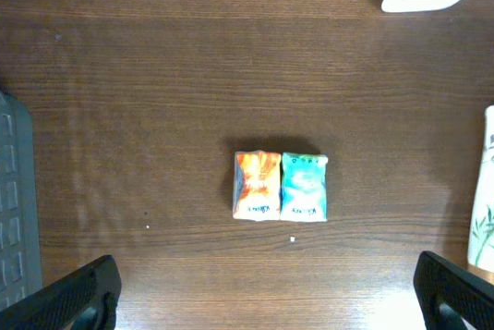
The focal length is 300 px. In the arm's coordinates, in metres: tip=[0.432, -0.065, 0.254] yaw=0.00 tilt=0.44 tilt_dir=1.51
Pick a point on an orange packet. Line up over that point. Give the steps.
Orange packet: at (257, 177)
Where the gripper would land: (262, 191)
Offset right in the image ≈ -0.006 m
Offset up in the image ≈ 0.015 m
Image right, in the arm's axes = (cos(yaw), sin(yaw)) = (cos(0.00), sin(0.00)) = (1.000, 0.000)
Image up, in the arm's axes = (-sin(yaw), cos(yaw)) = (0.000, 1.000)
Move = offset right × image right + offset up × image up = -0.006 × (1.000, 0.000) + 0.015 × (0.000, 1.000) = (-0.006, 0.015) m
Goal = tip + move = (0.432, -0.065) + (-0.006, 0.015) = (0.426, -0.050) m
Distance to move = √((-0.006)² + 0.015²) = 0.016 m
Lined up before moving (within 0.02 m)? 0.016 < 0.02, so yes
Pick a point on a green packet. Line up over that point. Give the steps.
Green packet: at (304, 166)
Where the gripper would land: (262, 191)
Offset right in the image ≈ 0.045 m
Offset up in the image ≈ 0.027 m
Image right, in the arm's axes = (cos(yaw), sin(yaw)) = (cos(0.00), sin(0.00)) = (1.000, 0.000)
Image up, in the arm's axes = (-sin(yaw), cos(yaw)) = (0.000, 1.000)
Move = offset right × image right + offset up × image up = 0.045 × (1.000, 0.000) + 0.027 × (0.000, 1.000) = (0.045, 0.027) m
Goal = tip + move = (0.432, -0.065) + (0.045, 0.027) = (0.477, -0.038) m
Distance to move = √(0.045² + 0.027²) = 0.052 m
Lined up before moving (within 0.02 m)? 0.052 ≥ 0.02, so no
